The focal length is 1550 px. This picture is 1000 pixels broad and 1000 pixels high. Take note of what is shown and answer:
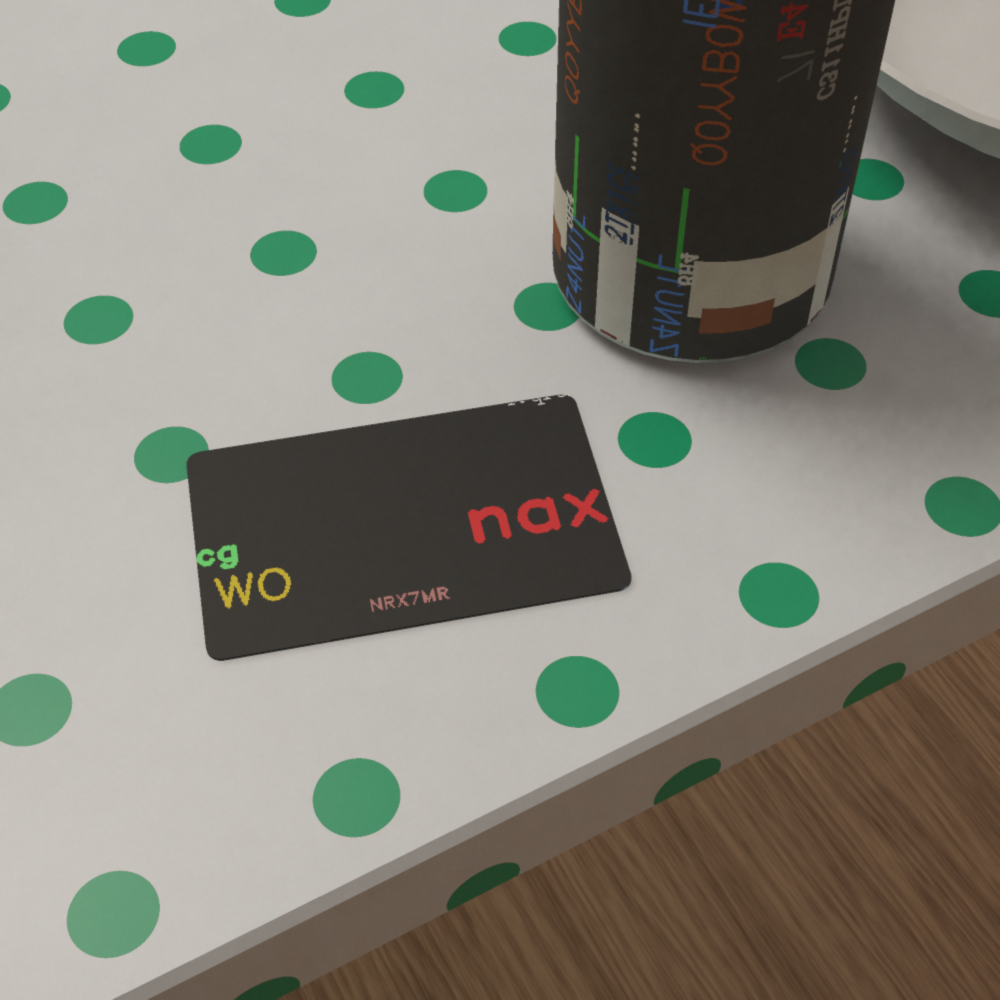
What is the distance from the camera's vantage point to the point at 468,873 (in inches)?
11.51

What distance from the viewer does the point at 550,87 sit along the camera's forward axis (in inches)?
16.34

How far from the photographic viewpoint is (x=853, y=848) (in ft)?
4.065

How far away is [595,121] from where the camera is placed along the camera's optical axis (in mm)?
310

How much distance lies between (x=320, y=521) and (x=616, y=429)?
2.67 inches

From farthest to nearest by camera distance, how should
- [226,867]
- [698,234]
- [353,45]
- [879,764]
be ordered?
[879,764]
[353,45]
[698,234]
[226,867]

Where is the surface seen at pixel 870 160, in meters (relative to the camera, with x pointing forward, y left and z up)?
(0.396, -0.094, 0.086)

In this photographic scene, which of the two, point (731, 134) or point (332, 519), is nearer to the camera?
point (731, 134)

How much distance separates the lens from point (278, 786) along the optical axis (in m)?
0.286

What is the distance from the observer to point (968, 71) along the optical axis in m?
0.412

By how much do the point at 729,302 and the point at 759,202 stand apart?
0.027 meters

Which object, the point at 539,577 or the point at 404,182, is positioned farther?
the point at 404,182

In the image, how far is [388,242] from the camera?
0.378 meters

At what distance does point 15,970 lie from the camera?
26.5cm

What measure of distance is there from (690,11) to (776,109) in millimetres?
28

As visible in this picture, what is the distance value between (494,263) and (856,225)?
3.52 inches

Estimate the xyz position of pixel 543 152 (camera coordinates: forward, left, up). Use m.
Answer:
(0.398, -0.011, 0.089)
